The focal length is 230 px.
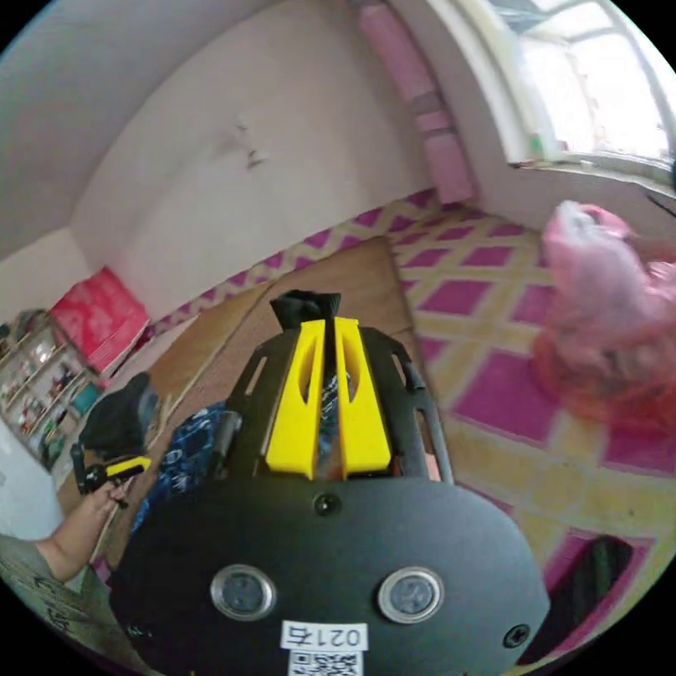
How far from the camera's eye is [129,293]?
2117 millimetres

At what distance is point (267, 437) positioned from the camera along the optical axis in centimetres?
6.7

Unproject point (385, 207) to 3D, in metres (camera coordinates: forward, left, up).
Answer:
(1.499, -0.340, 0.919)

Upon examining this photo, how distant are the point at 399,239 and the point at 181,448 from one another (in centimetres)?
144.1

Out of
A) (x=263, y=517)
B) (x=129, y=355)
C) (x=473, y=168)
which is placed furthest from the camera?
(x=129, y=355)

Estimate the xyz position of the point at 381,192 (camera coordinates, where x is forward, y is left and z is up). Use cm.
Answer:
(144.8, -30.7, 100.6)

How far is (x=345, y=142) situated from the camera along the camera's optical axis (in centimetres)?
125.1

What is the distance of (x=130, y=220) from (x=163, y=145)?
0.85m

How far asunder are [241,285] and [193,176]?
1.04 metres

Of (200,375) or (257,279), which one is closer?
(200,375)

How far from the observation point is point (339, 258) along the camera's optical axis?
4.931 feet

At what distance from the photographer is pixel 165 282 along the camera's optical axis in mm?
2006

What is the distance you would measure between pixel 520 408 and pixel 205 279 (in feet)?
7.66

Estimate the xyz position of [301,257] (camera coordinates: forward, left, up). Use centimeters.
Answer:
(176.8, 28.5, 62.8)

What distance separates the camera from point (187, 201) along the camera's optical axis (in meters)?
1.53

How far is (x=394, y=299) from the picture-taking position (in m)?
0.79

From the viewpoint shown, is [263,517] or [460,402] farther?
[460,402]

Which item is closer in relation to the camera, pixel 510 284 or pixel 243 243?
pixel 510 284

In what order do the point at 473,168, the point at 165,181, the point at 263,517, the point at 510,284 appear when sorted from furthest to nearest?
the point at 165,181 > the point at 473,168 > the point at 510,284 > the point at 263,517

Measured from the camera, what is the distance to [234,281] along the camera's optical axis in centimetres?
193.7

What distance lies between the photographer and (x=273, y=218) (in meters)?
1.61

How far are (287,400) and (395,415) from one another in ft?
0.12

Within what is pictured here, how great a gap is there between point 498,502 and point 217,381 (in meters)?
0.91
